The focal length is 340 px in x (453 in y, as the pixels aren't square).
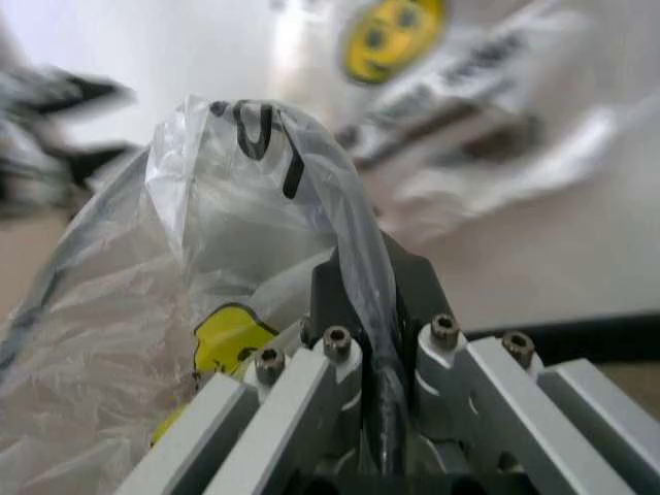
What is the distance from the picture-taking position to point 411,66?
351 mm

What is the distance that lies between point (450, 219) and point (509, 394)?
329 millimetres

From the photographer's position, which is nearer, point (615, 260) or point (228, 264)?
point (228, 264)

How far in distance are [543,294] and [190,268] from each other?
40.8 cm

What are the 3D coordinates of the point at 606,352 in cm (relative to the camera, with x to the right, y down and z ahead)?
(32.8, 9.0, 38.8)

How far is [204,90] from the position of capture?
0.54 m

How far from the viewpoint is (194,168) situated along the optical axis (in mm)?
164

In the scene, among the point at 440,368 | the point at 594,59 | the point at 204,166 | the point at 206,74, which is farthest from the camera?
the point at 206,74

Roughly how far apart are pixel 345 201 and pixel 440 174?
0.29m

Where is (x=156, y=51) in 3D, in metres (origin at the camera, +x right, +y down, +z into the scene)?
(-0.282, -0.246, 0.554)

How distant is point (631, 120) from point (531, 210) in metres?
0.10

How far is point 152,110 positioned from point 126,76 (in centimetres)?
6.6

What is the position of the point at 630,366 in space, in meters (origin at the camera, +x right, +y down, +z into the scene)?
(0.346, 0.100, 0.378)

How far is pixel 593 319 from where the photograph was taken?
387 mm

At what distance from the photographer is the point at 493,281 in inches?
16.83

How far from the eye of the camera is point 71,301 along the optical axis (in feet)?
0.59

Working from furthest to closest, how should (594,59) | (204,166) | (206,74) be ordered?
(206,74) > (594,59) > (204,166)

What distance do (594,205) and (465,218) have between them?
0.12m

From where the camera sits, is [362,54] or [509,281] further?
[509,281]

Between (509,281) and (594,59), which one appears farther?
(509,281)

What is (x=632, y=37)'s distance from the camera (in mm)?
277

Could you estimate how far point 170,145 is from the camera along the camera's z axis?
0.17m

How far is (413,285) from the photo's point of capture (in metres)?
0.11
